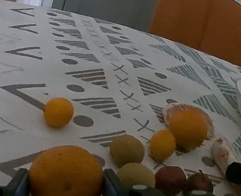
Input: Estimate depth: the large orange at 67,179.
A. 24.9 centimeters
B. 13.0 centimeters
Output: B
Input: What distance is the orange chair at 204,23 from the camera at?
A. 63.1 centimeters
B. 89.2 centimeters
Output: B
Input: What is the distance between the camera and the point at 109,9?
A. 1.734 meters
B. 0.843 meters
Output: A
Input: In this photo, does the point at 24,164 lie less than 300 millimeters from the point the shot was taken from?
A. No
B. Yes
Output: B
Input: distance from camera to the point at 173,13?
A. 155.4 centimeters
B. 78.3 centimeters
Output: B
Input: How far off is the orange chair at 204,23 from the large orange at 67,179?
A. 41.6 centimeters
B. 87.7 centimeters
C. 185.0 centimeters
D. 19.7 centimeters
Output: B
